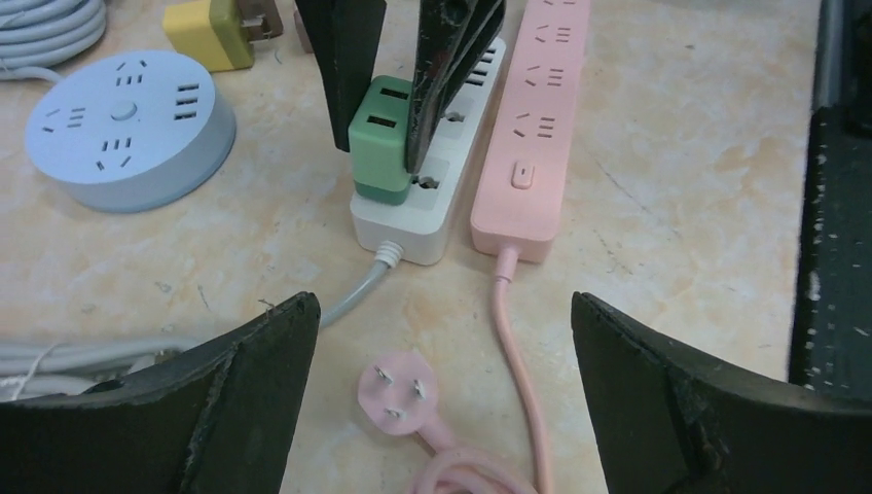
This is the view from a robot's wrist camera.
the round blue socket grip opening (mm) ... 101
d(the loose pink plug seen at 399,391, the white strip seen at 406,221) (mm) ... 79
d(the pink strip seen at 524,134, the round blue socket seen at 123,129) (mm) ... 231
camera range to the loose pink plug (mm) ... 195
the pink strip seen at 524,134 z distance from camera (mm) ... 250
